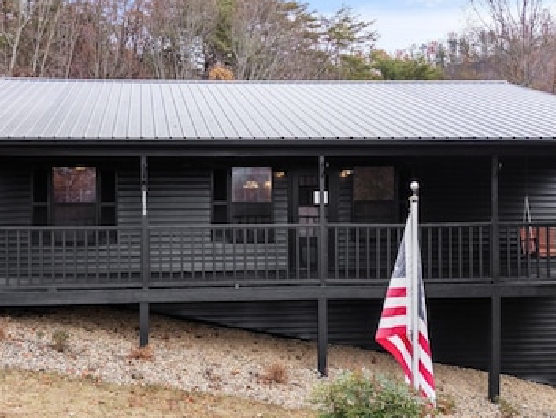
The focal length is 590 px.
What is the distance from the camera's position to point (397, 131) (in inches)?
400

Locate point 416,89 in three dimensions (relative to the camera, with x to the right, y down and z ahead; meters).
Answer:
(3.34, -2.92, 14.88)

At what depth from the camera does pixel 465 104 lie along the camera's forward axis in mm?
12969

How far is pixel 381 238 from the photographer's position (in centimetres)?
1184

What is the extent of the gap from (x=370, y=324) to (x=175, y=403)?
5610 millimetres

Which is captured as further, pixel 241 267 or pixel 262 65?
pixel 262 65

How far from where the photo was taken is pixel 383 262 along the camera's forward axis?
11.8 metres

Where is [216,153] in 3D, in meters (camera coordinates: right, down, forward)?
(-1.02, -0.91, 9.67)

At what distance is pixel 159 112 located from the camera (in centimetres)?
1114

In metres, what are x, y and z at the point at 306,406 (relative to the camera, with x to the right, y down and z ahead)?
(0.40, 2.89, 8.78)

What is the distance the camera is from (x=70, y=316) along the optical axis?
1080 centimetres

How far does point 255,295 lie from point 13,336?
403 cm

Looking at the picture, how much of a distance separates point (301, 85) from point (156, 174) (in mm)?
5118

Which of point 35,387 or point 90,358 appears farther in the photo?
point 90,358

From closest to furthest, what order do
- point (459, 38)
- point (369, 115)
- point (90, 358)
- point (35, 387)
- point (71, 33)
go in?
point (35, 387) → point (90, 358) → point (369, 115) → point (71, 33) → point (459, 38)

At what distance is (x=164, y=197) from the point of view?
11.5m

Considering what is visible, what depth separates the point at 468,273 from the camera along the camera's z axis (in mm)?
11533

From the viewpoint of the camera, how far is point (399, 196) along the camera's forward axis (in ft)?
39.8

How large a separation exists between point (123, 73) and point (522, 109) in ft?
76.6

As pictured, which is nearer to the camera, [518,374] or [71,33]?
[518,374]

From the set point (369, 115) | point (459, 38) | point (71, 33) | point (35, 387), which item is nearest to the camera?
point (35, 387)

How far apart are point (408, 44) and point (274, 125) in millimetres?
31323

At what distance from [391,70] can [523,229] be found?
23.8 m
